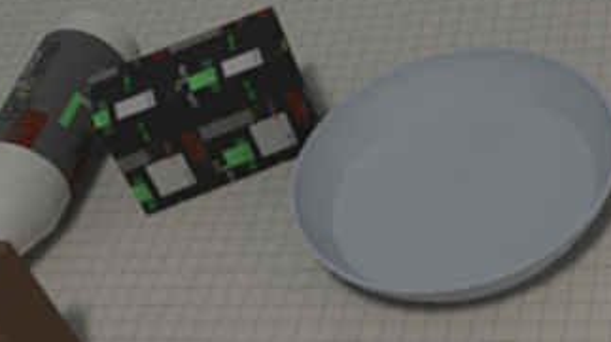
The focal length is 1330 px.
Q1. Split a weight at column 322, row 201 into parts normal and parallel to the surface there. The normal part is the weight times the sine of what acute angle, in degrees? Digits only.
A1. 35

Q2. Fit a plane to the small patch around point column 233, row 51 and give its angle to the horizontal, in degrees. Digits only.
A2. 0

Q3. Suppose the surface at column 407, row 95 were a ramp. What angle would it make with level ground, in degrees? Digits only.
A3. 58

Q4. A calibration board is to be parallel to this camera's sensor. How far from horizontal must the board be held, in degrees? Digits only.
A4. 48

